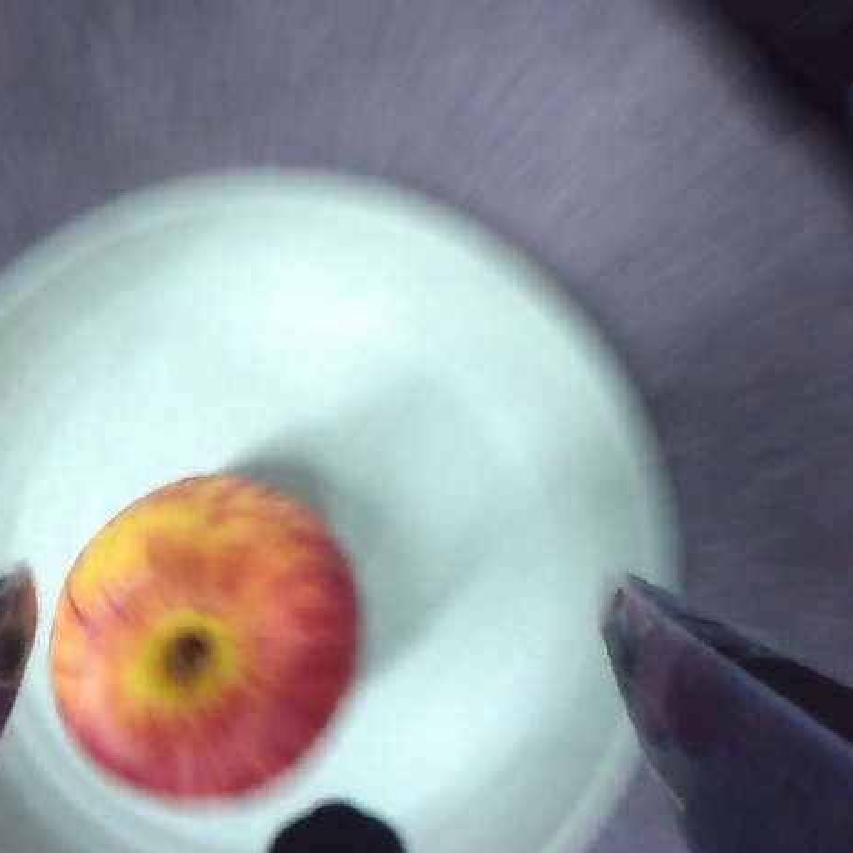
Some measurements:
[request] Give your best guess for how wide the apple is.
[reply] Just about 0.06 m.
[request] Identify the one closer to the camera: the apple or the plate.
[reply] The apple is nearer the lens.
